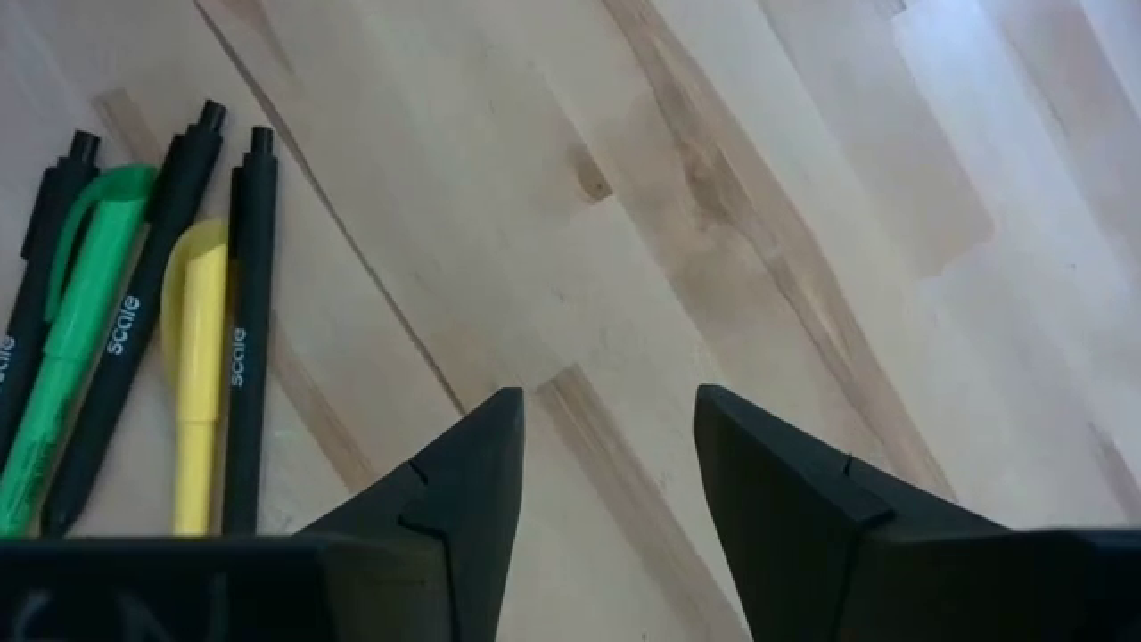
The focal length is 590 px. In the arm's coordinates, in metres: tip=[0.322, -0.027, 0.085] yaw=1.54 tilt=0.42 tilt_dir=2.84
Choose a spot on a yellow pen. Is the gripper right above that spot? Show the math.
Yellow pen: pixel (197, 268)
Going straight down, the gripper lands at: (566, 384)
Error right in the picture ≈ -0.116 m
Error up in the picture ≈ 0.037 m
Picture right, in the arm's axes = (cos(yaw), sin(yaw)) = (cos(1.54), sin(1.54)) = (0.031, 1.000)
Picture up, in the arm's axes = (-sin(yaw), cos(yaw)) = (-1.000, 0.031)
Move = error right × picture right + error up × picture up = -0.116 × (0.031, 1.000) + 0.037 × (-1.000, 0.031) = (-0.041, -0.115) m
New position = tip + move = (0.322, -0.027) + (-0.041, -0.115) = (0.281, -0.142) m
Distance to move = √((-0.041)² + (-0.115)²) = 0.122 m
Lined up (within 0.02 m)? 0.122 ≥ 0.02, so no
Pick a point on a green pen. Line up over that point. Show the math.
Green pen: pixel (113, 198)
Going straight down, the gripper lands at: (566, 384)
Error right in the picture ≈ -0.141 m
Error up in the picture ≈ 0.058 m
Picture right, in the arm's axes = (cos(yaw), sin(yaw)) = (cos(1.54), sin(1.54)) = (0.031, 1.000)
Picture up, in the arm's axes = (-sin(yaw), cos(yaw)) = (-1.000, 0.031)
Move = error right × picture right + error up × picture up = -0.141 × (0.031, 1.000) + 0.058 × (-1.000, 0.031) = (-0.062, -0.139) m
New position = tip + move = (0.322, -0.027) + (-0.062, -0.139) = (0.260, -0.166) m
Distance to move = √((-0.062)² + (-0.139)²) = 0.152 m
Lined up already (within 0.02 m)? 0.152 ≥ 0.02, so no
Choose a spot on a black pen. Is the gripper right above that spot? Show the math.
Black pen: pixel (197, 145)
Going straight down, the gripper lands at: (566, 384)
Error right in the picture ≈ -0.118 m
Error up in the picture ≈ 0.076 m
Picture right, in the arm's axes = (cos(yaw), sin(yaw)) = (cos(1.54), sin(1.54)) = (0.031, 1.000)
Picture up, in the arm's axes = (-sin(yaw), cos(yaw)) = (-1.000, 0.031)
Move = error right × picture right + error up × picture up = -0.118 × (0.031, 1.000) + 0.076 × (-1.000, 0.031) = (-0.080, -0.116) m
New position = tip + move = (0.322, -0.027) + (-0.080, -0.116) = (0.242, -0.143) m
Distance to move = √((-0.080)² + (-0.116)²) = 0.141 m
Lined up (within 0.02 m)? 0.141 ≥ 0.02, so no
